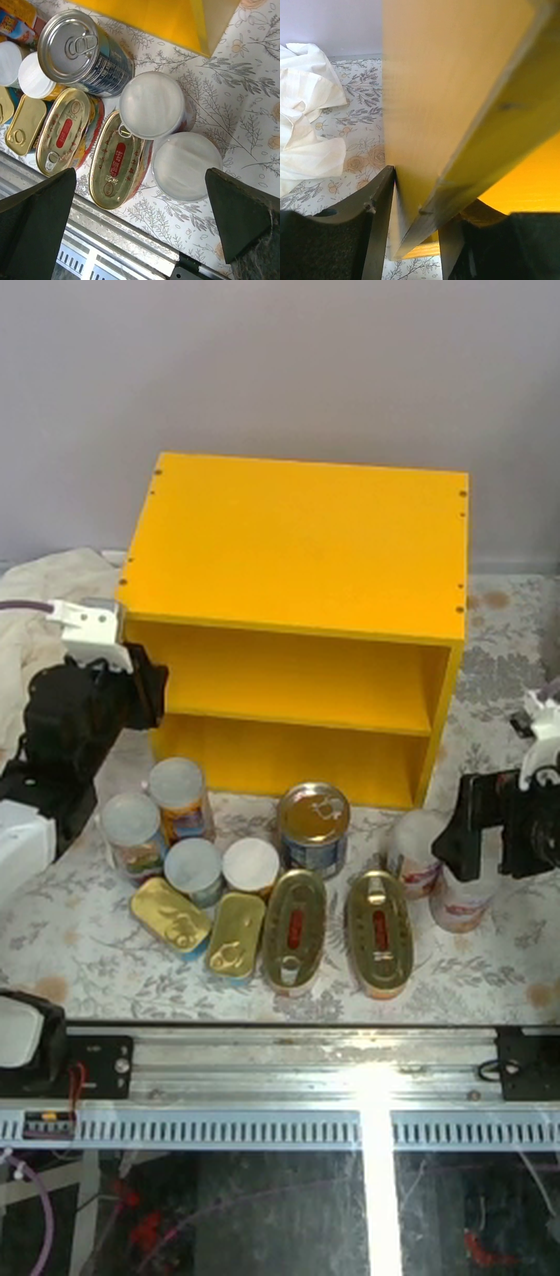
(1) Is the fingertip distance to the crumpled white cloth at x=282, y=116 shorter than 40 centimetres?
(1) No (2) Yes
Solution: 2
